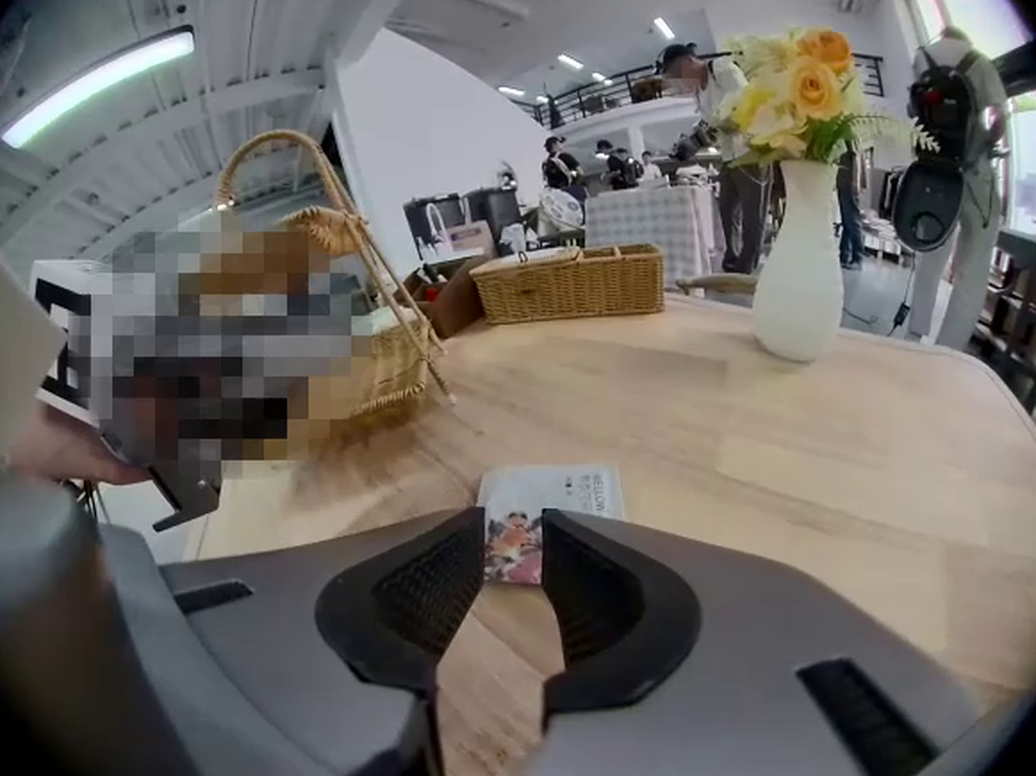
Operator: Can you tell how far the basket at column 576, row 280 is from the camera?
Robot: Approximately 15.7in
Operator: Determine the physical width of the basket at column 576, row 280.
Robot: Approximately 4.3in
